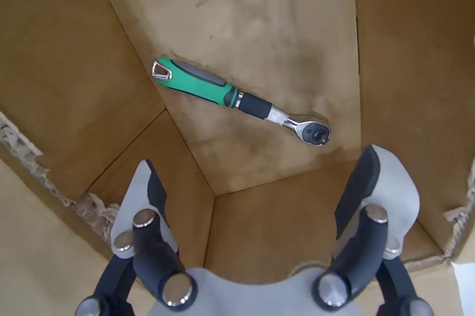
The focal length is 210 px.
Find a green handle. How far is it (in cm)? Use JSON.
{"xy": [198, 84], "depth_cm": 20.5}
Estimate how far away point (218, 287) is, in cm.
6.0
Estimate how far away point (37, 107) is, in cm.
10.4
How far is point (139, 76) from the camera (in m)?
0.203
